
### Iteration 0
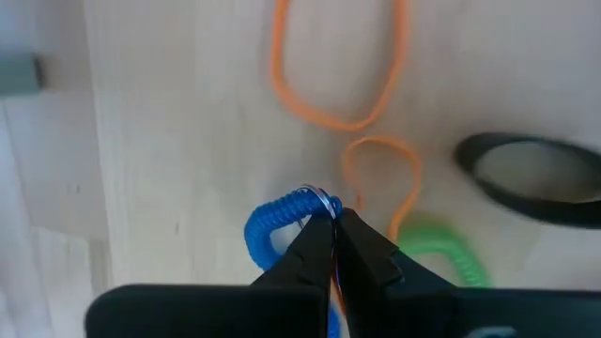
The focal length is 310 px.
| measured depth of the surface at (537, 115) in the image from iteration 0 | 4.1 inches |

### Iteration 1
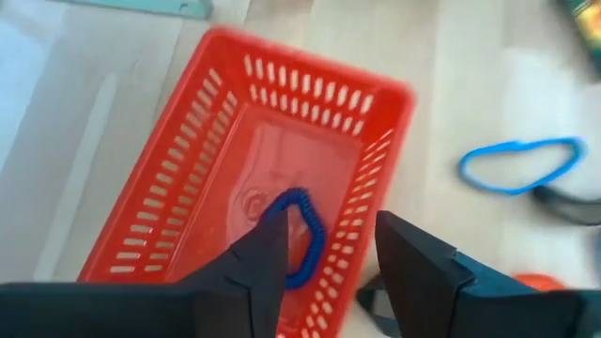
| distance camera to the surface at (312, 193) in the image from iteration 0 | 4.2 inches |

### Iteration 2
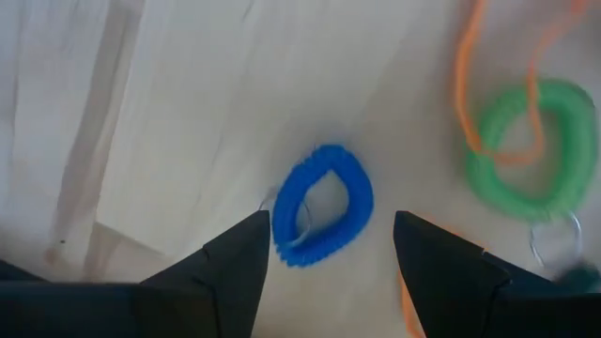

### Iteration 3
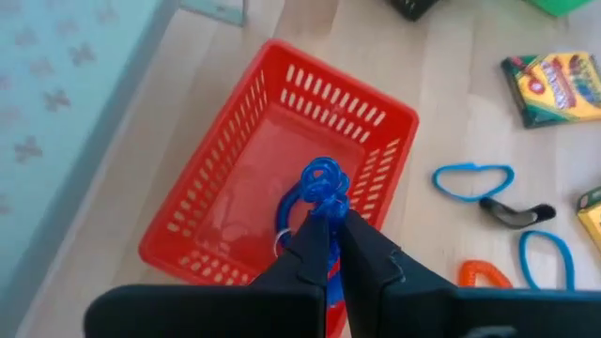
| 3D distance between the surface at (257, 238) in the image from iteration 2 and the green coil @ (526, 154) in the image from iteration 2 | 4.2 inches |
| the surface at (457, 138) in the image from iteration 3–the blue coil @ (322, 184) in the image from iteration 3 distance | 8.4 inches |
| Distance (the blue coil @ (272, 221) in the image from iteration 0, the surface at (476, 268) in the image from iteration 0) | 3.3 inches |
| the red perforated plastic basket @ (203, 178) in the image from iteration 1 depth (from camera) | 7.6 inches |
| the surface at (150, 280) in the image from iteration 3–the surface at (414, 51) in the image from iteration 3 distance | 11.5 inches |
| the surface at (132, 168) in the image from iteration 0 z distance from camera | 5.5 inches |
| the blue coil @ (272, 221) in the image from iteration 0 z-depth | 4.4 inches |
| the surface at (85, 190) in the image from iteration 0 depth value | 5.8 inches |
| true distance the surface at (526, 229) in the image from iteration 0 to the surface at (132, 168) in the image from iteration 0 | 6.6 inches |
